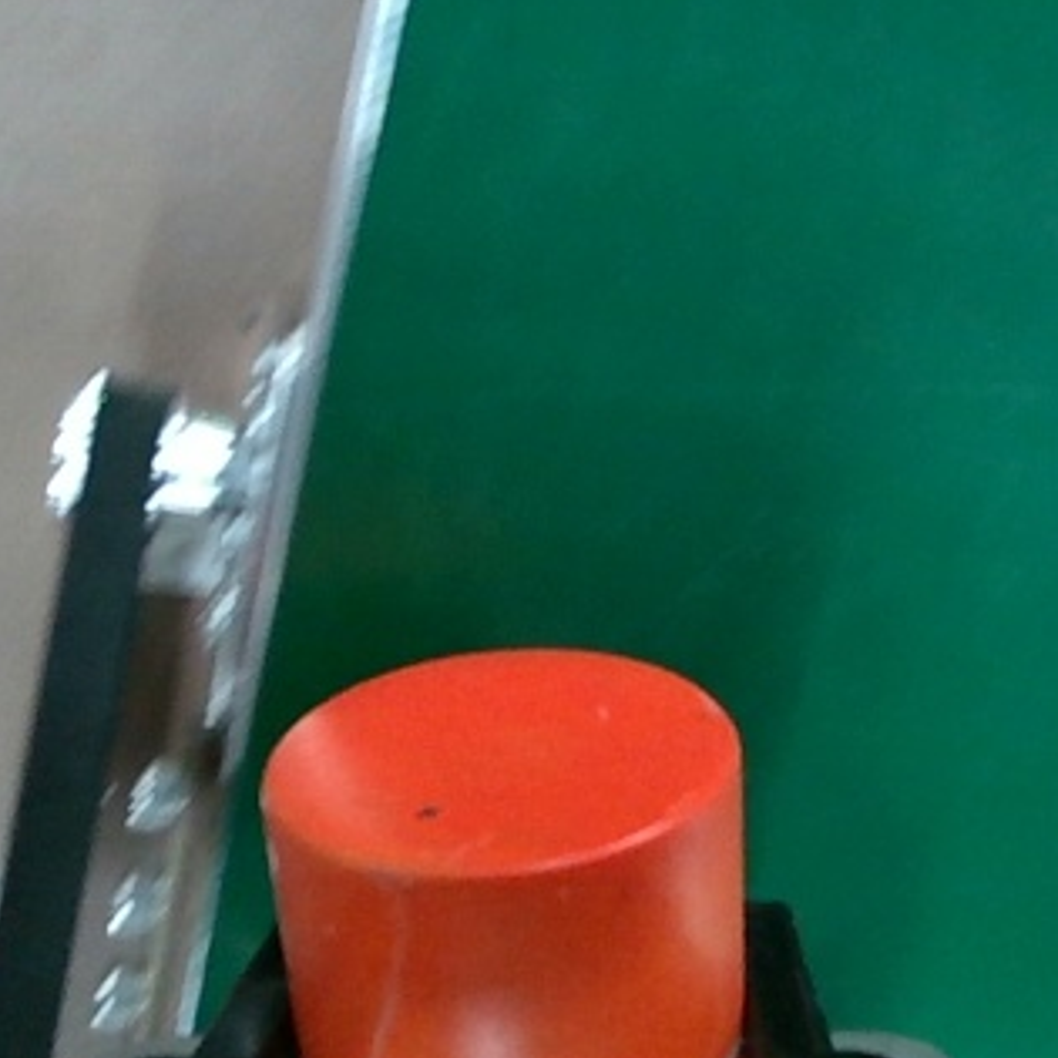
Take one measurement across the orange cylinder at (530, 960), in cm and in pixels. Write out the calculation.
Actual size ≈ 4.3 cm
Opposite edges: (287, 960), (740, 960)
Size in pixels = 740 − 287 = 453 px
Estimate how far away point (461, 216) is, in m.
0.15
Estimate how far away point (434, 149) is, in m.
0.15
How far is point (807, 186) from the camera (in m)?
0.16
